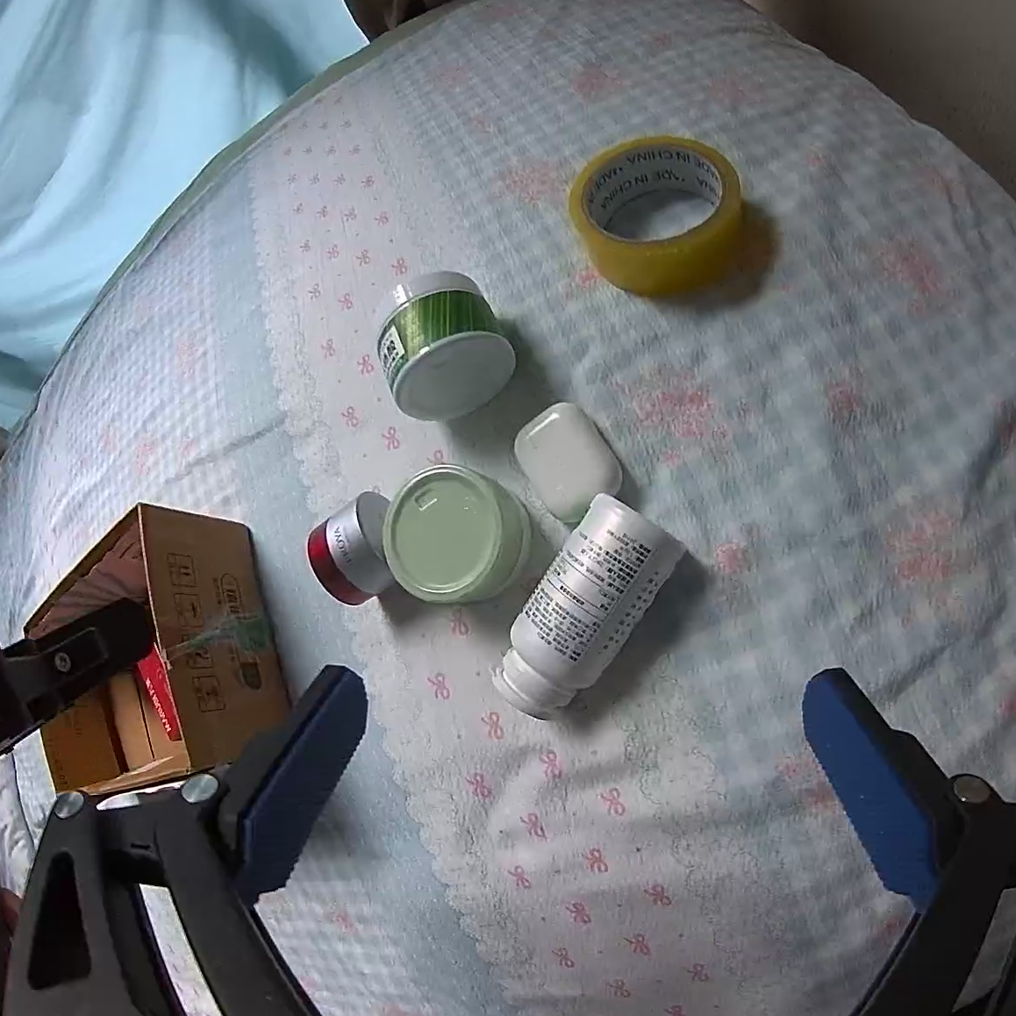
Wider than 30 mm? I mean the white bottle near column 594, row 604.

Yep

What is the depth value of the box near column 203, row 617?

~269 mm

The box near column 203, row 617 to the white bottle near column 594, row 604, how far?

~242 mm

